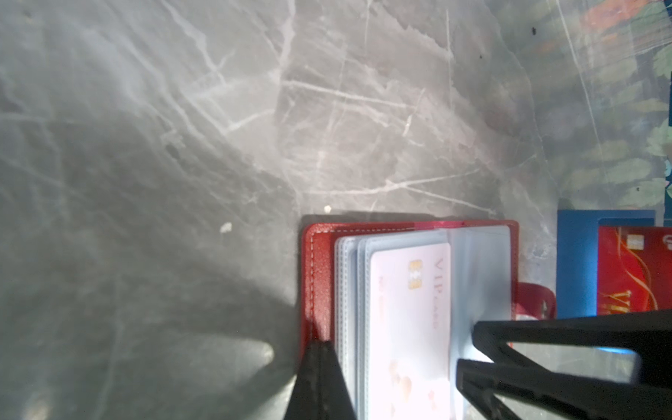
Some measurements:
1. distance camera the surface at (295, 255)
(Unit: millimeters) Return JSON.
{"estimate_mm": 92}
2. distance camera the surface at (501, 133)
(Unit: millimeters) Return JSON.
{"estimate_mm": 173}
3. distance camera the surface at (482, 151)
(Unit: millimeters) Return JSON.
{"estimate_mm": 159}
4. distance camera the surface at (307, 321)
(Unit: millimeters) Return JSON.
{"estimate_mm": 93}
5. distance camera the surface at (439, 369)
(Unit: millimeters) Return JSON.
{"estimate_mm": 125}
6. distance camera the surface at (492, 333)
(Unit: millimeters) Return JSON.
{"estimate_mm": 140}
